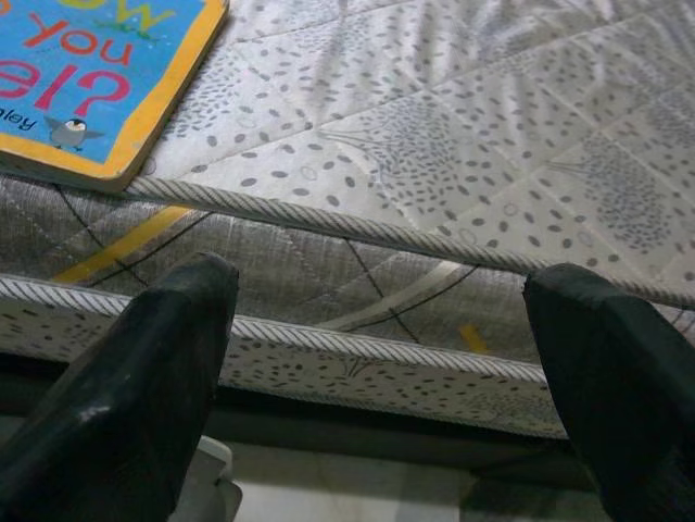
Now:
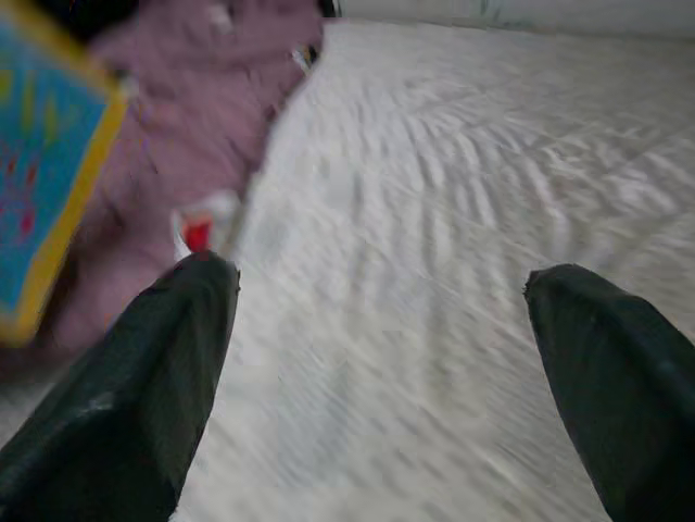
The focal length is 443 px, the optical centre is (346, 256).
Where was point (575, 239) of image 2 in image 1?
[501, 17]
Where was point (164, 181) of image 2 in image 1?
out of view
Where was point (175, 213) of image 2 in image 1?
out of view
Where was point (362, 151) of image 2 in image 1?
out of view
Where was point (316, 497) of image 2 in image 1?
[167, 148]
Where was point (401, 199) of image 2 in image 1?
out of view
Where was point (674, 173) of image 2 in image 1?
out of view
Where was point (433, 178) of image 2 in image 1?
out of view
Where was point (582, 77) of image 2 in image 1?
out of view
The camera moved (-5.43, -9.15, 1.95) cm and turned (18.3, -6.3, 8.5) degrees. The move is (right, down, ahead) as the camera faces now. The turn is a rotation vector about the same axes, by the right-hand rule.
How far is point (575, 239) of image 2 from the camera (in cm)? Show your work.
Same point in image 1: (501, 17)
Lens distortion: small
Without the rotation = (501, 17) rotated by (-18.3, 6.3, -8.5) degrees = (511, 150)
Parallax in y = 150 − 239 = -89 px
Pixels from centre = 150 − 256 = -106 px
Depth = (focal length × move down − pixels from centre × move ahead) ÷ parallax = (443 × (-9.15) − (-106) × 1.95) ÷ (-89) = (-4053.45 − (-206.7)) ÷ (-89) = -3846.75 ÷ (-89) = 43.2 cm
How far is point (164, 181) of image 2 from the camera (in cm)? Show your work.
Same point in image 1: out of view, so can't triangulate
Depth ≈ 42.3 cm
